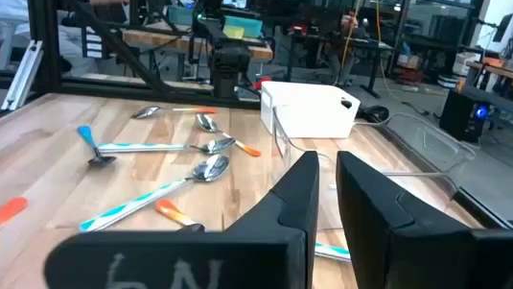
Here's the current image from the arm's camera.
Input: Is the spoon @ (208, 172) less than 0.7 m away from the gripper tips or not? True or false?
Output: true
Input: Find the left/right offset of the teal-striped handle @ (124, 210) relative to the tips of the gripper.
Output: Maybe 0.197 m left.
Input: How far in front of the end effector tip, along its axis, is the teal-striped handle @ (124, 210)?
Output: Approx. 0.169 m.
